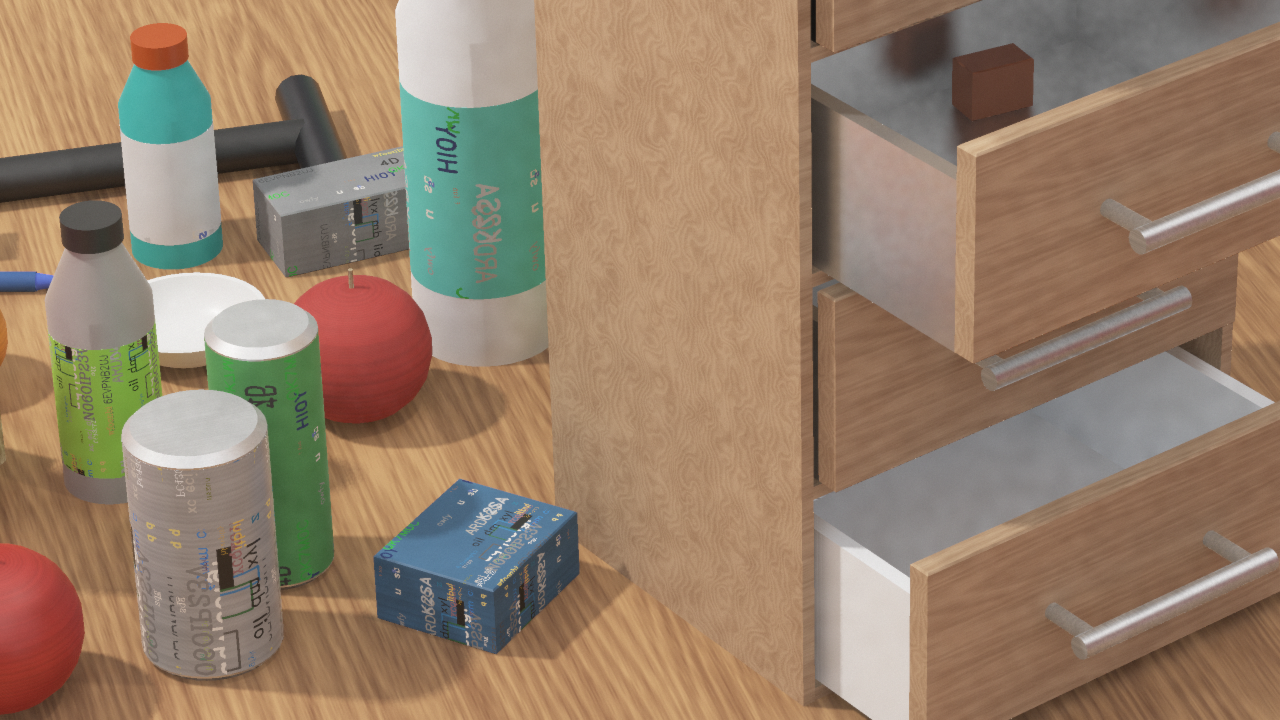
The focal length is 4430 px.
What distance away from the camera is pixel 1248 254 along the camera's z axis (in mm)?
2367

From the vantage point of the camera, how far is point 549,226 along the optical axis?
206.4cm

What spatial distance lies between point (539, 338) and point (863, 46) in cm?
35.1

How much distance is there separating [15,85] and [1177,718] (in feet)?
2.933

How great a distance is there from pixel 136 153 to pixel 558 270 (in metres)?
0.369

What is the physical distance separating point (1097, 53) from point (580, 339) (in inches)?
10.89

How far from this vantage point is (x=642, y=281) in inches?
79.19

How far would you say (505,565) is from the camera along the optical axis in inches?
81.04

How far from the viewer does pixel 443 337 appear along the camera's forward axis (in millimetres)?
2285

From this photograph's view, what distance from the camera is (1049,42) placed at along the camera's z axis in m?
2.077

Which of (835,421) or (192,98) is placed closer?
(835,421)

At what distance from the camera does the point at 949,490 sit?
7.067ft

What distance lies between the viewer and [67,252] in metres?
2.131

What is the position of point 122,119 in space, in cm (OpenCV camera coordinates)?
(-27.4, -12.7, 235.0)

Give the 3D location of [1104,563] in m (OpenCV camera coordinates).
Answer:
(0.208, 0.091, 1.986)

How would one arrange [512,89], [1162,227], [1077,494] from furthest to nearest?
[512,89] > [1077,494] > [1162,227]

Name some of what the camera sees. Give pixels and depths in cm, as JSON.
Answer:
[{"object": "hammer", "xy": [233, 149], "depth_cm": 245.9}, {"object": "bottle", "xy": [99, 348], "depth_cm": 213.5}]

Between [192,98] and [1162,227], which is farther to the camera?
[192,98]
